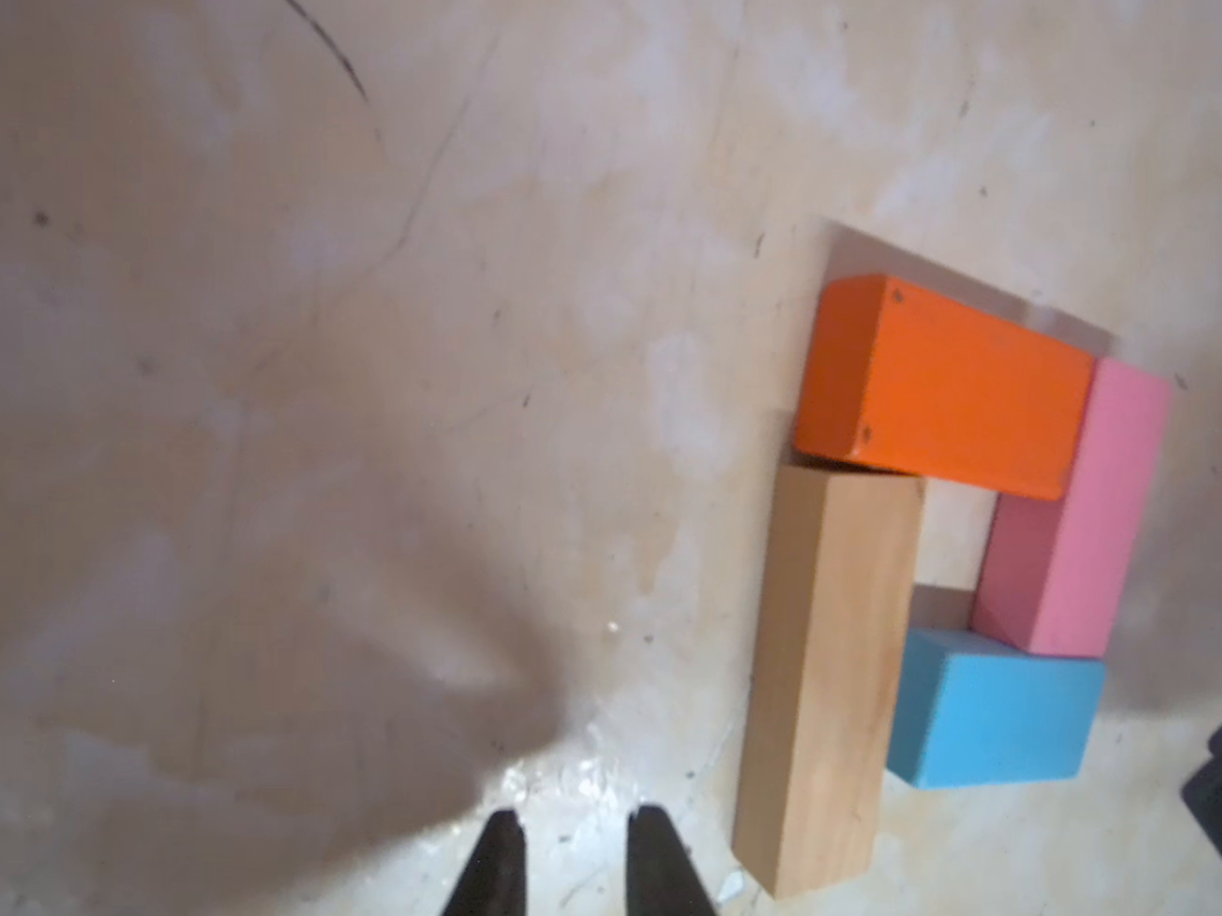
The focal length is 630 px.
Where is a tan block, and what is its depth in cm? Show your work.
Location: (825, 673)
Opposite edges: (794, 895), (853, 471)
Span in the image = sqrt((853 - 794)^2 + (895 - 471)^2) = 428 px
Actual span ≈ 7.5 cm
Depth = focal length * actual span / span in the image = 630 * 7.5 / 428 = 11.0 cm
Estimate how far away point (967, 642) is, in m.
0.137
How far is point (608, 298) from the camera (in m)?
0.100
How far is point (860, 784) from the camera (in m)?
0.121
